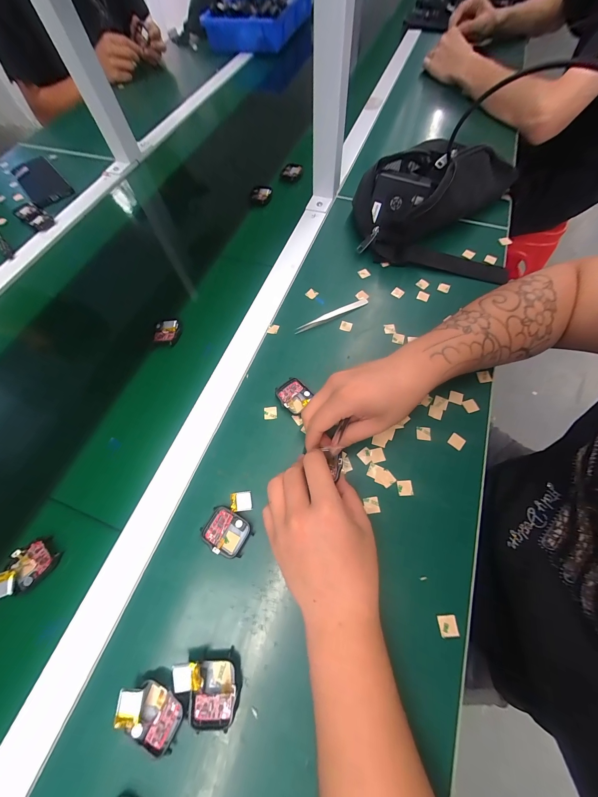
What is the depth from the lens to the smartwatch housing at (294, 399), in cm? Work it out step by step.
Opposite edges: (281, 385), (305, 406)
Real size across the line of sight: about 3.9 cm
Size in the image = sqrt((305 - 281)^2 + (406 - 385)^2) = 32 px
Focal length: about 270 px
Distance from the camera = focal length * real size / size in the image = 270 * 3.9 / 32 = 32.9 cm
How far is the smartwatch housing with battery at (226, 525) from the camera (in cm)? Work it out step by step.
Opposite edges: (248, 492), (215, 554)
Real size across the line of sight: about 7.1 cm
Size in the image = sqrt((248 - 215)^2 + (554 - 492)^2) = 70 px
Distance from the camera = focal length * real size / size in the image = 270 * 7.1 / 70 = 27.4 cm
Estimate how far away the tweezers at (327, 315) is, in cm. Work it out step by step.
Opposite edges: (295, 331), (367, 300)
Real size across the line of sight: about 11.2 cm
Size in the image = sqrt((367 - 295)^2 + (331 - 300)^2) = 78 px
Distance from the camera = focal length * real size / size in the image = 270 * 11.2 / 78 = 38.8 cm
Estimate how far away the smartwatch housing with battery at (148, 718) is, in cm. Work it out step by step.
Opposite edges: (119, 692), (177, 733)
Real size across the line of sight: about 5.6 cm
Size in the image = sqrt((177 - 119)^2 + (733 - 692)^2) = 71 px
Distance from the camera = focal length * real size / size in the image = 270 * 5.6 / 71 = 21.3 cm
